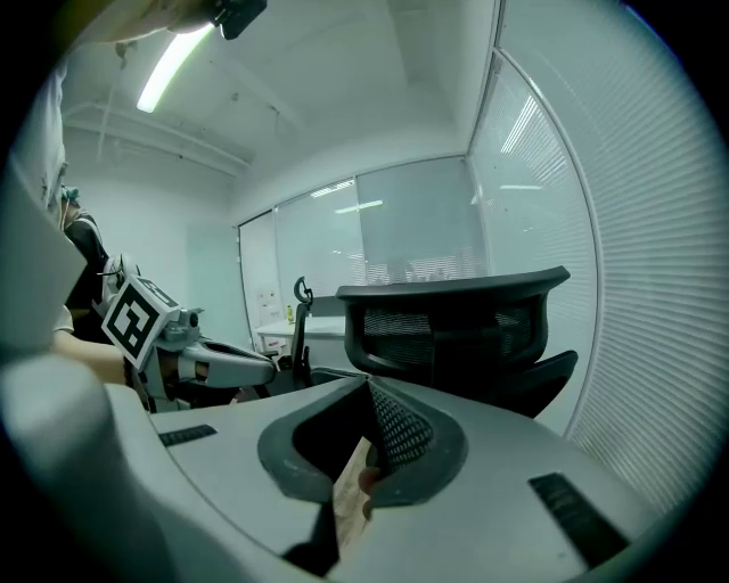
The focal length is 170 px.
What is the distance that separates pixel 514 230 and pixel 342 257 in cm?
161.5

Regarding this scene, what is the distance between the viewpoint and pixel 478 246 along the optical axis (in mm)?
1472

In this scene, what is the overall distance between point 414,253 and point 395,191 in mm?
700

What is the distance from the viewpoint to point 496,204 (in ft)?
3.66

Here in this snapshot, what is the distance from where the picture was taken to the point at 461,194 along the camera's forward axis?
1473 mm

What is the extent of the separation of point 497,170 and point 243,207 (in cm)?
348.6

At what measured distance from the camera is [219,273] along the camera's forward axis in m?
2.27

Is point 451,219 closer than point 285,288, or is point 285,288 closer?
point 451,219

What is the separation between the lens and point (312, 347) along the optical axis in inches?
84.58

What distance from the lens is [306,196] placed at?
200.3 cm

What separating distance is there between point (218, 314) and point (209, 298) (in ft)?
0.95

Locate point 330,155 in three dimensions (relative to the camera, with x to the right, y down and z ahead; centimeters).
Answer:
(-47.1, -175.8, 186.2)

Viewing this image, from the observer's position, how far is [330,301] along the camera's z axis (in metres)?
1.97

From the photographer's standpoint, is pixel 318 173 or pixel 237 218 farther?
pixel 237 218

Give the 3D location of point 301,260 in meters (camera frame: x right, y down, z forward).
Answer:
(-0.840, -0.393, 2.088)

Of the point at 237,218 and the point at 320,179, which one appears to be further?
the point at 237,218

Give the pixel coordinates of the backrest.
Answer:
(456, 326)

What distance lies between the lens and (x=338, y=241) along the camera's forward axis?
190.5 cm
